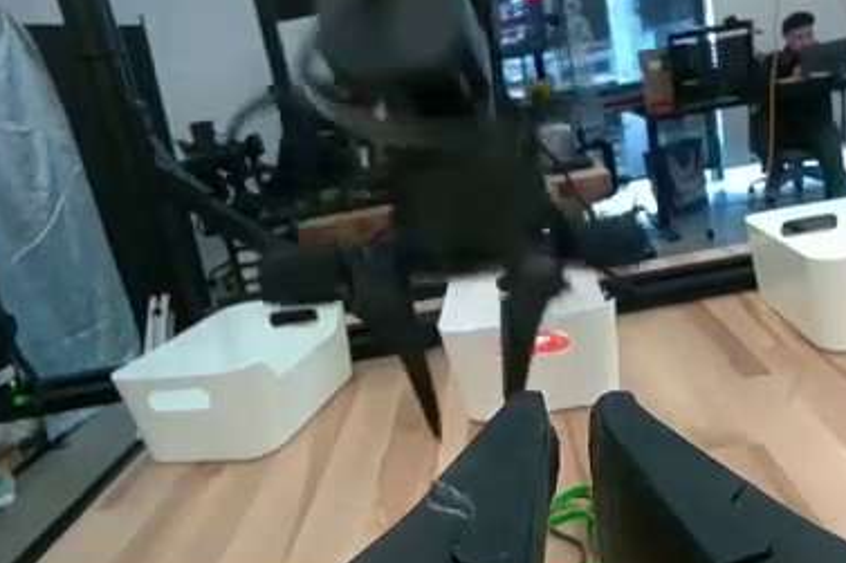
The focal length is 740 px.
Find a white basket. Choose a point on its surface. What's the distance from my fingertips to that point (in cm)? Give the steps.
Where the fingertips would meet: at (583, 435), depth ≈ 10.9 cm
White basket: at (227, 389), depth ≈ 56.8 cm
Forward = object depth − fingertip depth = 56.8 − 10.9 = 45.9 cm
Right of the fingertips ≈ -23.1 cm
Down from the fingertips ≈ 4.2 cm
Straight-line distance = √(forward² + right² + down²) = √(45.9² + (-23.1)² + 4.2²) = 51.6 cm
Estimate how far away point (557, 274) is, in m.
0.346
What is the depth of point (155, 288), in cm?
76.0
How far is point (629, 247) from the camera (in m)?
0.356
